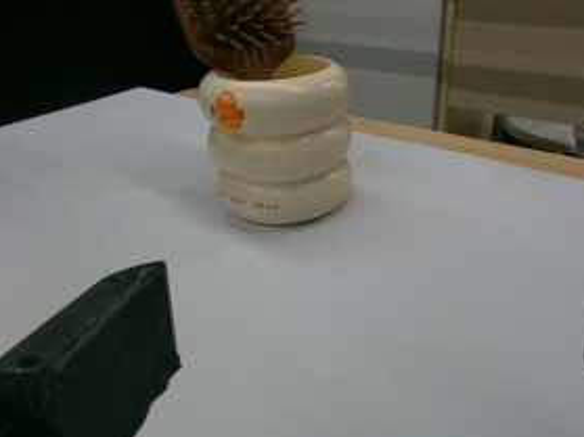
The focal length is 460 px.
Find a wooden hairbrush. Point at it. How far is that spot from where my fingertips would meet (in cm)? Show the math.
Where the fingertips would meet: at (374, 277), depth ≈ 11.2 cm
Wooden hairbrush: at (239, 30), depth ≈ 29.1 cm
Ahead = object depth − fingertip depth = 29.1 − 11.2 = 17.9 cm
Right of the fingertips ≈ -7.2 cm
Down from the fingertips ≈ -14.8 cm
Straight-line distance = √(ahead² + right² + down²) = √(17.9² + (-7.2)² + (-14.8)²) = 24.3 cm
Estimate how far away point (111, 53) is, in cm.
98.9
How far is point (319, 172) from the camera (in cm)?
30.8
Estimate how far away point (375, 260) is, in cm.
28.8
